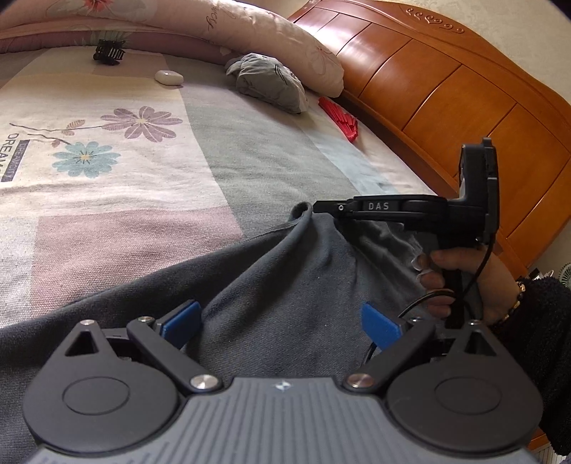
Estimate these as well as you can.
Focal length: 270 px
* **farther one between the dark grey cotton garment @ 285,285 and the spot at pixel 365,20:** The spot at pixel 365,20
* **farther one between the spot at pixel 239,237 and the spot at pixel 168,253:** The spot at pixel 239,237
* **farther one between the spot at pixel 115,158 and the spot at pixel 147,126:** The spot at pixel 147,126
* **farther one between the spot at pixel 270,53 and the spot at pixel 220,294:** The spot at pixel 270,53
* **real distance the spot at pixel 168,253 to the dark grey cotton garment @ 285,285:** 89mm
* **dist the spot at pixel 220,294 to the spot at pixel 115,158:** 180mm
